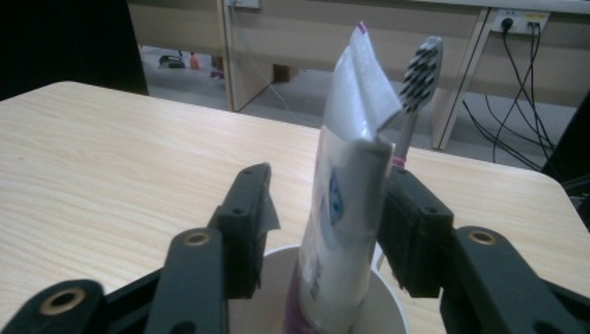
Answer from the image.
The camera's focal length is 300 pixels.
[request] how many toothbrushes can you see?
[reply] just one
[request] How far apart are the toothbrush at [422, 68] and the cup at [278, 258] in real space, point to point?
[reply] Straight line: 10.3 centimetres.
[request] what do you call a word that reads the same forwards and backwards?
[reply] a palindrome
[request] Estimate the camera's range to the surface at [71, 109].
[reply] Roughly 46.8 centimetres.
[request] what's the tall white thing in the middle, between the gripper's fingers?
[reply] a toothpaste tube
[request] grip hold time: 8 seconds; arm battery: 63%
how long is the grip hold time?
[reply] the grip hold time is 8 seconds.
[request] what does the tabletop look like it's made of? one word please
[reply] wood
